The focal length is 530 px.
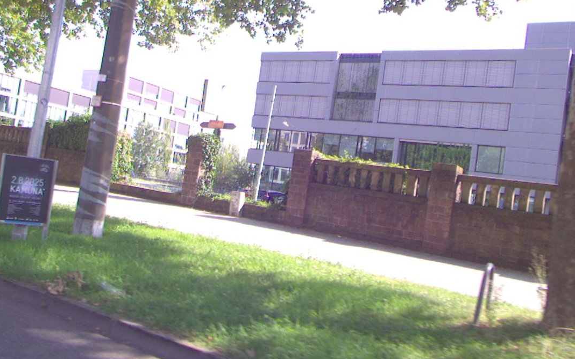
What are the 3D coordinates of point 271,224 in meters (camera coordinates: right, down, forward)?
(-0.50, 1.40, 17.17)

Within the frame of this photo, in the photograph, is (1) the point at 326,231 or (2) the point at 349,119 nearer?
(1) the point at 326,231

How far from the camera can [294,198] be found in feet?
57.6

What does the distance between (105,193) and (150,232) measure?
4.27 ft

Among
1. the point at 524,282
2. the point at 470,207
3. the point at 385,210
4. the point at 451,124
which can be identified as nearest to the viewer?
the point at 524,282

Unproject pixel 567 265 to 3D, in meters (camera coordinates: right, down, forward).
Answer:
(2.96, 0.87, 5.58)

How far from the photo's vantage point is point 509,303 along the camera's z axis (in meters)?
8.33

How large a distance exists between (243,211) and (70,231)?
9328 millimetres

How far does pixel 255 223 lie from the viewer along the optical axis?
54.7 ft

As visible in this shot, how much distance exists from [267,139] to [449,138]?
21.3 metres

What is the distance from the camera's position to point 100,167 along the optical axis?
949 centimetres

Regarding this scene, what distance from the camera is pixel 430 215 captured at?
1518 cm

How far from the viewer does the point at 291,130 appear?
58.8 m

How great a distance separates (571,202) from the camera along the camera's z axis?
5621 mm

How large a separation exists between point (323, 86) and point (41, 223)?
5095 centimetres

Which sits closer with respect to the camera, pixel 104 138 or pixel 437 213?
pixel 104 138

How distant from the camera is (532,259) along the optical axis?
13.8 meters

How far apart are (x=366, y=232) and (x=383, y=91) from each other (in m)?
38.8

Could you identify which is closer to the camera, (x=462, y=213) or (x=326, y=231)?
(x=462, y=213)

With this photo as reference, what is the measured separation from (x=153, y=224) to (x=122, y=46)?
14.6ft

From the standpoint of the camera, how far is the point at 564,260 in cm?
560

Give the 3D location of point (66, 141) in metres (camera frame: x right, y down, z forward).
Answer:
(-10.07, -1.66, 24.27)

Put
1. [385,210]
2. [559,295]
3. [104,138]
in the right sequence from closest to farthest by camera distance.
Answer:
[559,295], [104,138], [385,210]
